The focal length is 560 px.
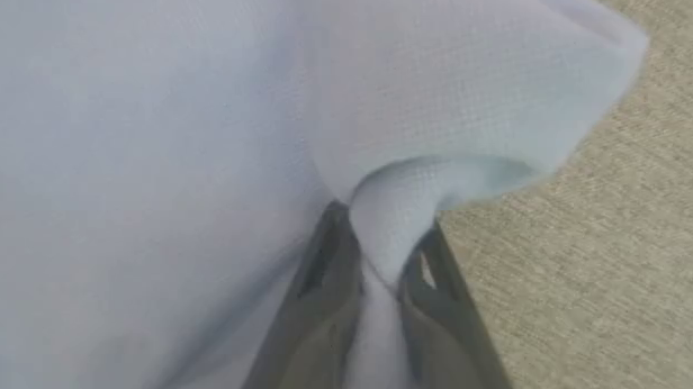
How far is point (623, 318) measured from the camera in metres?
0.143

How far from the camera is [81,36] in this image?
127mm

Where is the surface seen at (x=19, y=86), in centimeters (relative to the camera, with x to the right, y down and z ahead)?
(-7.7, -2.6, 13.0)

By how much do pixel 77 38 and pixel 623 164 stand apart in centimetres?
13.5

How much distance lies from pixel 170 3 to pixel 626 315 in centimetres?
13.5

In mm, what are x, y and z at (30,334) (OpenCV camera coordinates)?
(-76, 34, 138)

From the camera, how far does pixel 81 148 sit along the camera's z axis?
0.132 meters

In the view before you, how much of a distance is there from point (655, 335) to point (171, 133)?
0.131 m

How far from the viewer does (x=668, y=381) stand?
0.145 meters

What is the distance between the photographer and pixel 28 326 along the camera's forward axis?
0.450 feet

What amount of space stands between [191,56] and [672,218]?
124 mm

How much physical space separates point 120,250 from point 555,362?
0.111 m

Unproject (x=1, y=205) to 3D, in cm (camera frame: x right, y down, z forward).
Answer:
(-8.2, 0.3, 13.4)

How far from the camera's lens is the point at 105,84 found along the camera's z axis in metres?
0.129

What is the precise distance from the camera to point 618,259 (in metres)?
0.140

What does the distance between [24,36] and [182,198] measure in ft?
0.178

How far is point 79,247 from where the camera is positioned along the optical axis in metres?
0.132

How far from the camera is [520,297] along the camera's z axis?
143 mm
